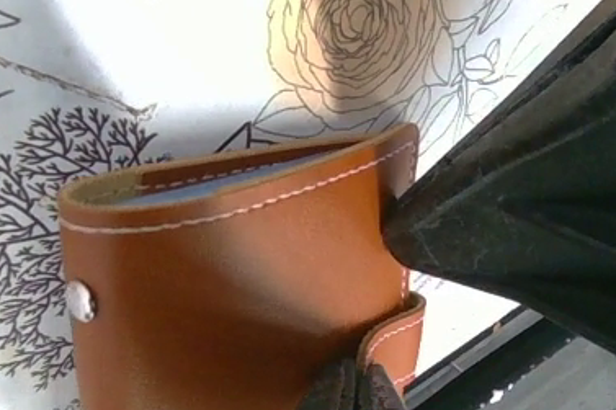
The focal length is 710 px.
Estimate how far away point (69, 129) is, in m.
0.112
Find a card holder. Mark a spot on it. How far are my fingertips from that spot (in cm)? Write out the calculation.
Where the fingertips would meet: at (354, 377), depth ≈ 14.9 cm
Card holder: at (237, 281), depth ≈ 12.2 cm
Forward = object depth − fingertip depth = 12.2 − 14.9 = -2.7 cm
Right of the fingertips ≈ -2.0 cm
Down from the fingertips ≈ -2.0 cm
Total distance = √(forward² + right² + down²) = √((-2.7)² + (-2.0)² + (-2.0)²) = 3.9 cm
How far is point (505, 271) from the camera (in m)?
0.129
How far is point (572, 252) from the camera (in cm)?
11.6
